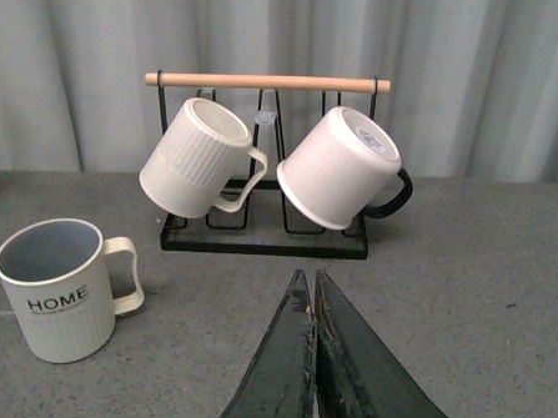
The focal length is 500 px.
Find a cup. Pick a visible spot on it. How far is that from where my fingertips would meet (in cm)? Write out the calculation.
Where the fingertips would meet: pixel (295, 282), depth ≈ 10.0 cm
Cup: pixel (71, 277), depth ≈ 37.0 cm
Ahead = object depth - fingertip depth = 37.0 - 10.0 = 27.0 cm
Right of the fingertips ≈ -14.6 cm
Down from the fingertips ≈ 5.8 cm
Distance = √(ahead² + right² + down²) = √(27.0² + (-14.6)² + 5.8²) = 31.2 cm
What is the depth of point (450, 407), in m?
0.384
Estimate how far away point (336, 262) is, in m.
0.533
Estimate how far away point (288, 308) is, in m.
0.085
